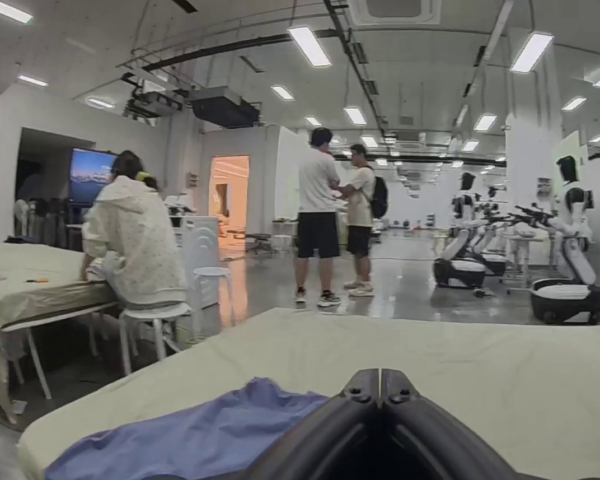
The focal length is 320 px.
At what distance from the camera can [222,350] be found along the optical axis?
3.070ft

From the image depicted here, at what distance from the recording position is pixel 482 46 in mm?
5533

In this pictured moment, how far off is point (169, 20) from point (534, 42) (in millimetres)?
7274

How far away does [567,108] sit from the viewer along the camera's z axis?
5959 millimetres

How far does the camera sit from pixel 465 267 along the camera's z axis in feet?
12.23

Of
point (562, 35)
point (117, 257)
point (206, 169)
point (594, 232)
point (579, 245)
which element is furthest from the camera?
point (206, 169)

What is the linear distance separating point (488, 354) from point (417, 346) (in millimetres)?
228

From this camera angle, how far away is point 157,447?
0.43 meters

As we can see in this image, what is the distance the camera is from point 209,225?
9.709 feet

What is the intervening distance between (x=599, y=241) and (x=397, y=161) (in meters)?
5.88

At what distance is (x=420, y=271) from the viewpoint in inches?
204.57

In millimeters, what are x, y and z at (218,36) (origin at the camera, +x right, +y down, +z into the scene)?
(-2138, -4572, 6346)

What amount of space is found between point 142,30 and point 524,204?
9549 millimetres

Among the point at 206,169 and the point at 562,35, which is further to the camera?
the point at 206,169

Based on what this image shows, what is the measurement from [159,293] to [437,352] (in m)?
1.15

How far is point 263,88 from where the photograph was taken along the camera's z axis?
8408 mm

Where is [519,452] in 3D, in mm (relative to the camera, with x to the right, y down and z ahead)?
(345, 376, 370)

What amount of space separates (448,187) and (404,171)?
1.26 meters

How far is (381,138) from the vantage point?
8630 mm

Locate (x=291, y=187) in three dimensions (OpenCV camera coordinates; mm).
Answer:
(-248, -1346, 8273)

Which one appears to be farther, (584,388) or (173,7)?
(173,7)

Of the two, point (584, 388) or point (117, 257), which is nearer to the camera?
point (584, 388)

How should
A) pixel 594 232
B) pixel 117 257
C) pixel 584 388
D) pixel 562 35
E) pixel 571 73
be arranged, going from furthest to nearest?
1. pixel 571 73
2. pixel 562 35
3. pixel 594 232
4. pixel 117 257
5. pixel 584 388
